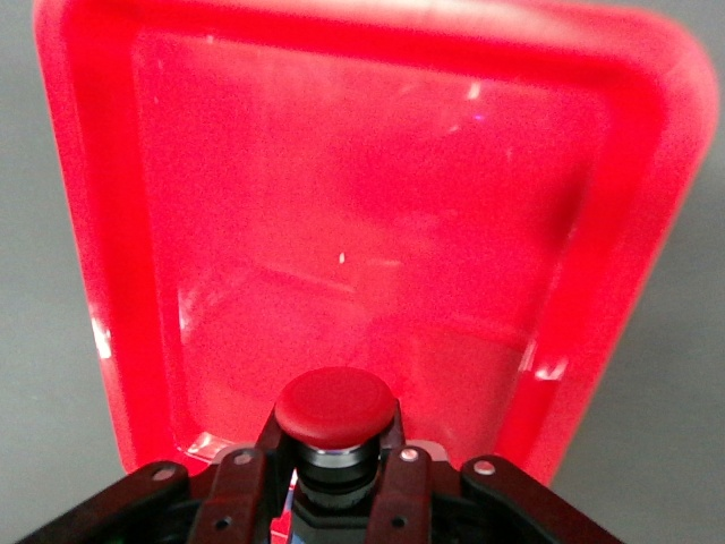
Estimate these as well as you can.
Planning a pinch grasp: is the red button narrower than the 0.9 in finger gap?
A. Yes B. No
B
depth from camera for the red tray
A. 4.5 in B. 8.0 in
B
i need the depth for the red button
A. 14.7 in B. 5.3 in C. 8.9 in
B
